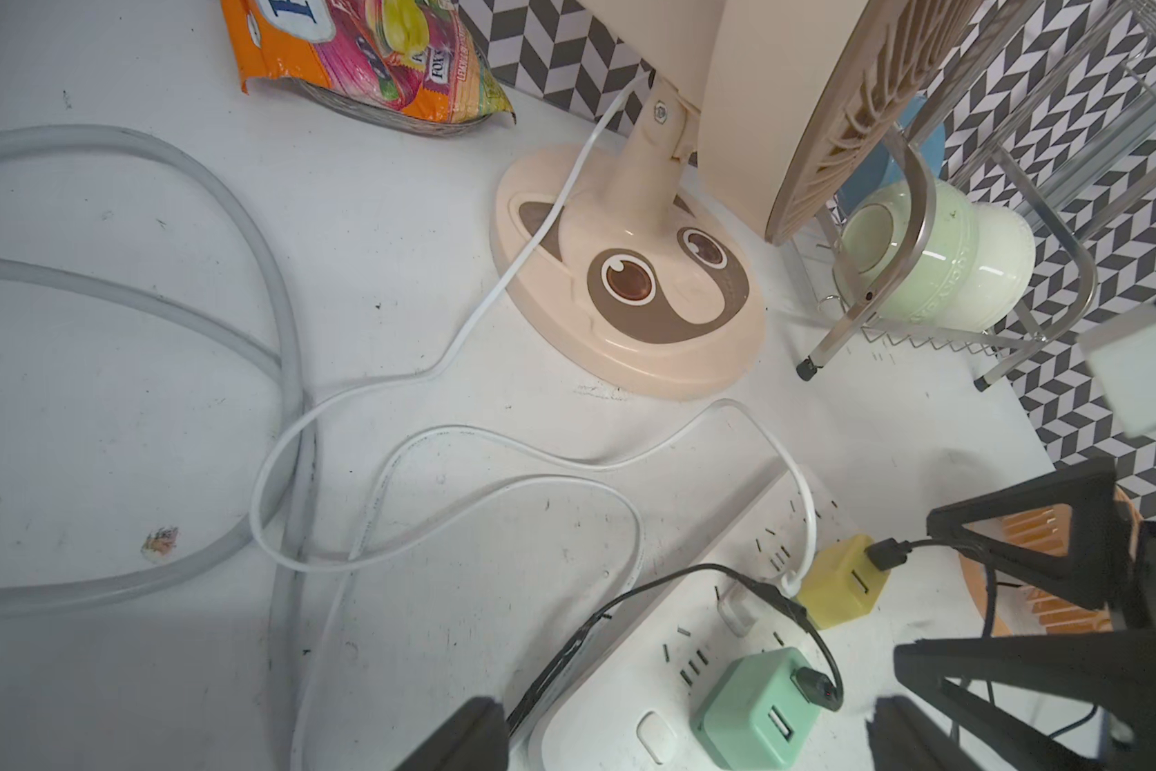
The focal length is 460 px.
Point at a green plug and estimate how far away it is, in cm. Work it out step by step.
Position in the image: (753, 720)
Endpoints: (725, 769), (799, 651)
Size in the image = √((799 − 725)² + (769 − 651)²) = 139 px
True size ≈ 5.8 cm
Depth = focal length × true size / size in the image = 460 × 5.8 / 139 = 19.2 cm
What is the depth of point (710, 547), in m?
0.27
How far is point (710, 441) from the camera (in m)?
0.34
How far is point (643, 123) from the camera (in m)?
0.29
